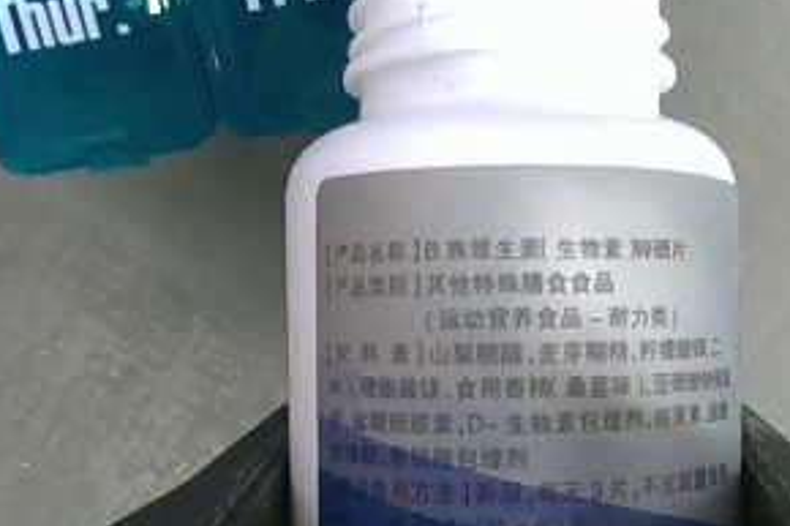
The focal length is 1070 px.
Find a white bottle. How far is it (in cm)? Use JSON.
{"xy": [513, 260], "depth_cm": 9.8}
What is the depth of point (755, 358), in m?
0.191
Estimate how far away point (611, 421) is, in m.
0.099
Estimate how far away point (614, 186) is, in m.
0.100
